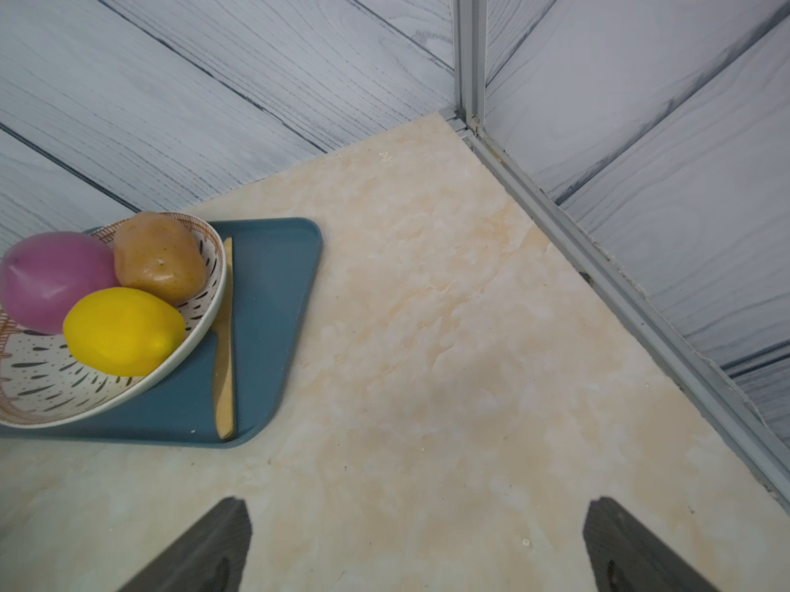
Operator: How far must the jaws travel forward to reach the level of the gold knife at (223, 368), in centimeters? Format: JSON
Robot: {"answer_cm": 15.9}
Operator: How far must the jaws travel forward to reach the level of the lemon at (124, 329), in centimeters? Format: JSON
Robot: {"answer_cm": 14.1}
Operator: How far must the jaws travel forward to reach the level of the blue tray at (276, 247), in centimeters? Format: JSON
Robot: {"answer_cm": 27.1}
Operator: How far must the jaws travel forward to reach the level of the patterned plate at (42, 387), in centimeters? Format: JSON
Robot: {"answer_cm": 14.7}
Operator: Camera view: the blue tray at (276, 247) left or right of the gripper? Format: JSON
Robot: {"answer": "left"}
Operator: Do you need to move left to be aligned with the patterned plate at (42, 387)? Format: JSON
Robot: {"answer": true}
